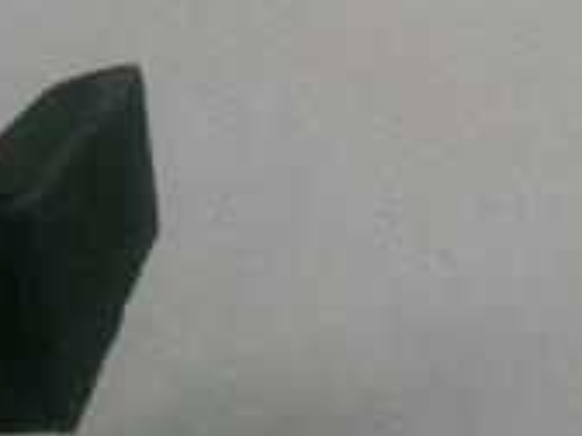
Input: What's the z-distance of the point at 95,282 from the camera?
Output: 9.1 cm
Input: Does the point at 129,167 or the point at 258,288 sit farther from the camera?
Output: the point at 258,288
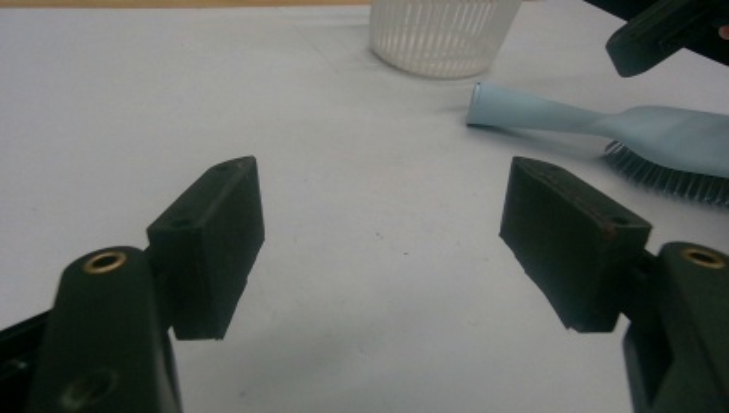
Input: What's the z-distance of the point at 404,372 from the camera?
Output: 14.0 cm
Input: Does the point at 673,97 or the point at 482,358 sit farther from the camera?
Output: the point at 673,97
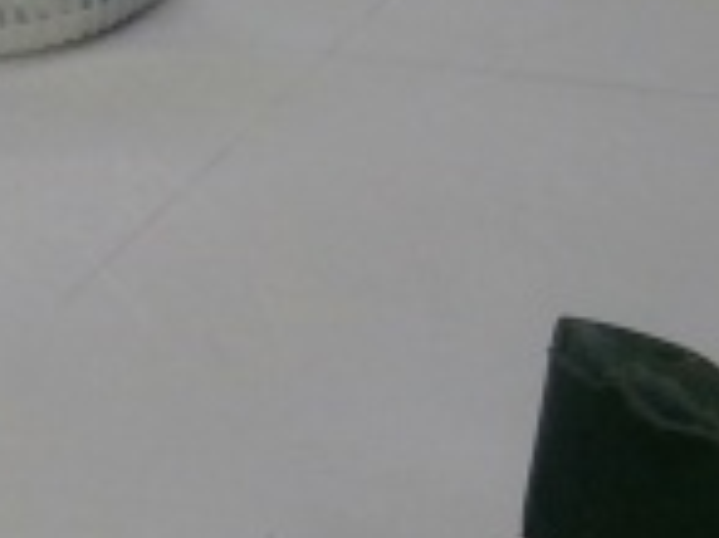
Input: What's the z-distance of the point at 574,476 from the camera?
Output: 9.9 cm
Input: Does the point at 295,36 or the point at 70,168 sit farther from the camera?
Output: the point at 295,36
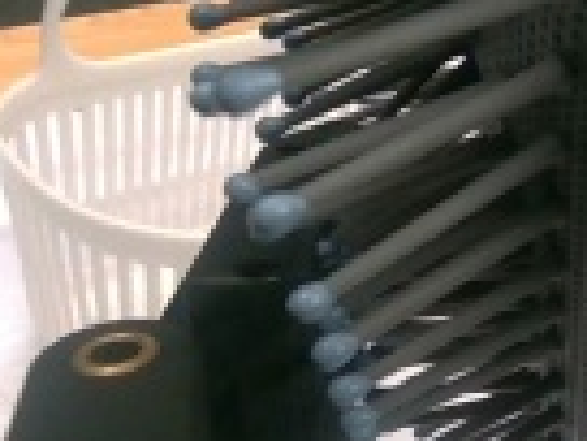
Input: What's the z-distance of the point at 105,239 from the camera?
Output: 25.5 cm
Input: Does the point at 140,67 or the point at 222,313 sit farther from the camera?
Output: the point at 140,67
